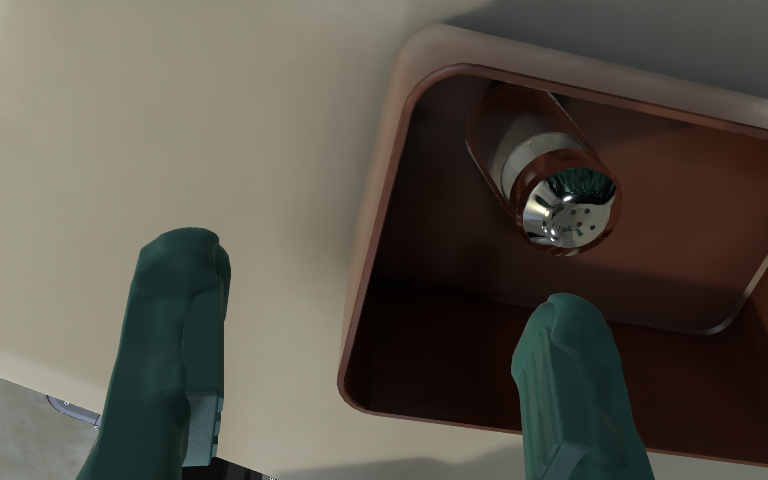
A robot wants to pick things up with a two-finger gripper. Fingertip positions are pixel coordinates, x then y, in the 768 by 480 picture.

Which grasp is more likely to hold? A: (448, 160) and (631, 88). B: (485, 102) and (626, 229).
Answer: B

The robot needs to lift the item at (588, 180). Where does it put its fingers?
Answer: [[480, 223], [622, 132]]

